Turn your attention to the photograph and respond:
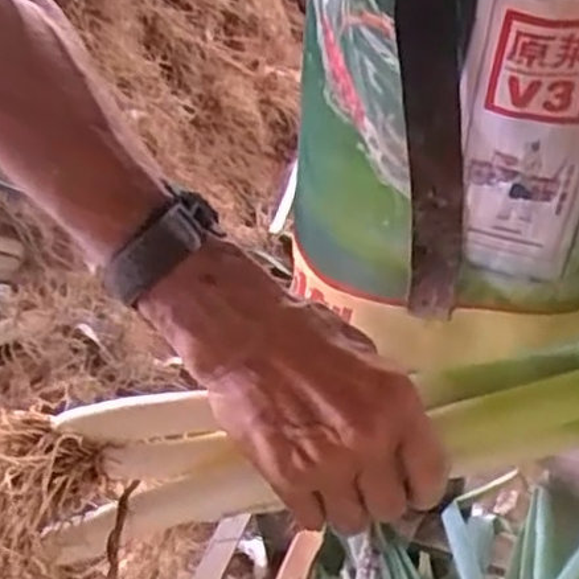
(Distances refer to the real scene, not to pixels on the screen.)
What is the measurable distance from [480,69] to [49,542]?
328 mm

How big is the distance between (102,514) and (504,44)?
317 millimetres

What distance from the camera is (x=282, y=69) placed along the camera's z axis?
1.527m

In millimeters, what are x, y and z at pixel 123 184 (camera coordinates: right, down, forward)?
(-78, -49, 416)

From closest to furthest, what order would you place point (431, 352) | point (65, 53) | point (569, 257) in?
point (65, 53) < point (569, 257) < point (431, 352)

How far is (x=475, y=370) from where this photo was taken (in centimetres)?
49.7

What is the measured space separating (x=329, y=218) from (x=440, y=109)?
13.8 cm

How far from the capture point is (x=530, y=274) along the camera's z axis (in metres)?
0.524

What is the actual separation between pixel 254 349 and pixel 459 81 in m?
0.175

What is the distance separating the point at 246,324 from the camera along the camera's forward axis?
0.417 metres

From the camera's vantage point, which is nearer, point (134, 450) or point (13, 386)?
point (134, 450)

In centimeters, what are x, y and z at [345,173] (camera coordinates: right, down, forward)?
(3.6, -7.4, 56.0)

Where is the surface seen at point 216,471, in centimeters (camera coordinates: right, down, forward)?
(-4.0, 9.8, 45.9)

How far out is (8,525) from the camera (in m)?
0.434

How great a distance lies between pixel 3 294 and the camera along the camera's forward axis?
3.618 feet

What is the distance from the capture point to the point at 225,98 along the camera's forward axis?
4.671ft

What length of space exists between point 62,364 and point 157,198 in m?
0.720

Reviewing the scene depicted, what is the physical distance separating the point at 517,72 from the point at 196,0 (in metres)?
1.030

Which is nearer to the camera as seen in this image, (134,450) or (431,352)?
(134,450)

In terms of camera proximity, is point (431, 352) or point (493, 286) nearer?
point (493, 286)

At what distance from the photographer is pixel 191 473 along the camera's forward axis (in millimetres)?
460

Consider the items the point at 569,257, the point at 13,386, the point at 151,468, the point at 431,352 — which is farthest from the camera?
the point at 13,386

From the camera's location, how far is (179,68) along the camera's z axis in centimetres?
133.3
